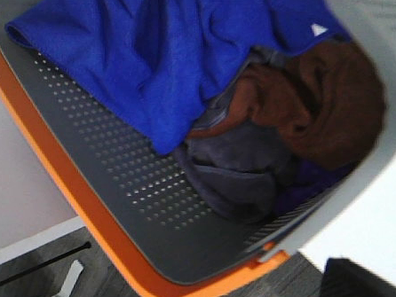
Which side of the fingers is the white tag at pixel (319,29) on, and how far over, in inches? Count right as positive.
5.8
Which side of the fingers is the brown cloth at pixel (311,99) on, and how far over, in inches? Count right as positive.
5.7
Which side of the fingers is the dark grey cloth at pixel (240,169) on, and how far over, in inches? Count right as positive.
3.6
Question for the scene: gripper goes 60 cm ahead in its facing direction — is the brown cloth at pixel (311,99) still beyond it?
no
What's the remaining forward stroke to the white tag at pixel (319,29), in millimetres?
288
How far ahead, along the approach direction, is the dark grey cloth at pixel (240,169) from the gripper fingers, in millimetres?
288
